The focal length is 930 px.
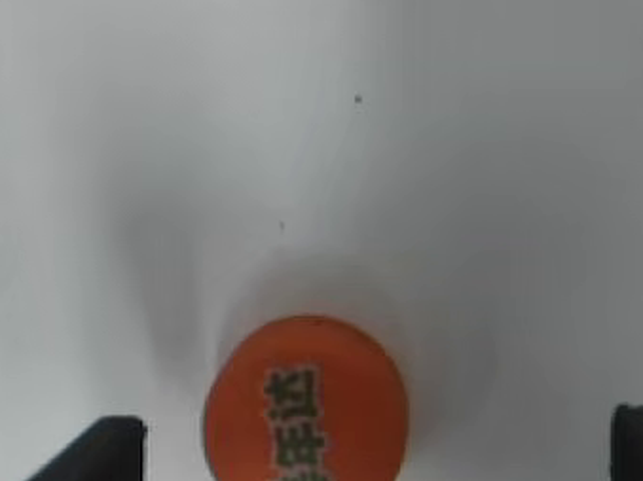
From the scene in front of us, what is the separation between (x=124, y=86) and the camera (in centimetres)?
12.8

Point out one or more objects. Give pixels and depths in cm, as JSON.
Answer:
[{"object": "cap", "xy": [306, 421], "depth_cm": 12.0}]

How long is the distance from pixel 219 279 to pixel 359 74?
3.4 cm

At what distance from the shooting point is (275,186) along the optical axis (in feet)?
0.419

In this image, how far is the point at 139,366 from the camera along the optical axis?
0.445ft

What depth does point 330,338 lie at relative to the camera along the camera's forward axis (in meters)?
0.123

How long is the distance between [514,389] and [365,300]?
25mm

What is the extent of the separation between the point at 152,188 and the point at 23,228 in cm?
1.9

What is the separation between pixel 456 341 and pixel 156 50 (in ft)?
0.185

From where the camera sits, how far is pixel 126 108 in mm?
129

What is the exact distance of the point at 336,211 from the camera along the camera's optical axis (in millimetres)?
127

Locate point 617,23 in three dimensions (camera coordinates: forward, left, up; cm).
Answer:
(11.8, -3.7, 2.7)

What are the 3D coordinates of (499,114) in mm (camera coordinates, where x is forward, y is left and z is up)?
(122, -23, 17)

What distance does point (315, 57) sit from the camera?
124 millimetres

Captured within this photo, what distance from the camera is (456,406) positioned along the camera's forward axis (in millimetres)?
130
